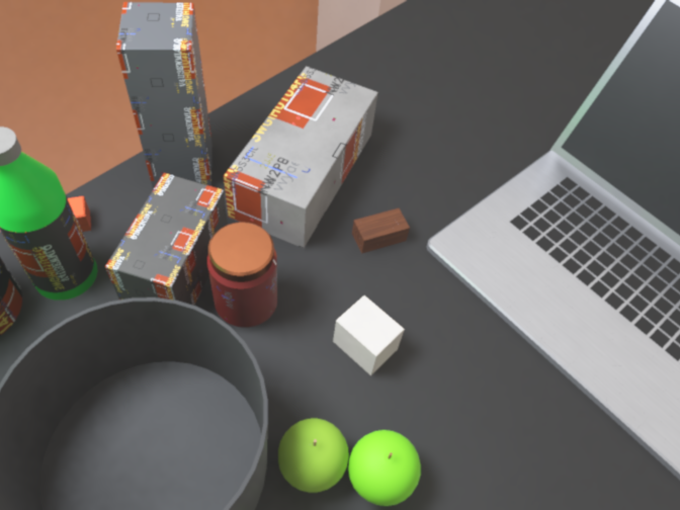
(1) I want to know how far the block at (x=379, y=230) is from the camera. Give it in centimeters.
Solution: 68.2 cm
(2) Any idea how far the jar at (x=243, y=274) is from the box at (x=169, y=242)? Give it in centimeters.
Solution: 8.7 cm
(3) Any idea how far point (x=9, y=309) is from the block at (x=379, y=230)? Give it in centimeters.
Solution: 37.3 cm
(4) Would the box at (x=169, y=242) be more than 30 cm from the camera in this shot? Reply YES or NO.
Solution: YES
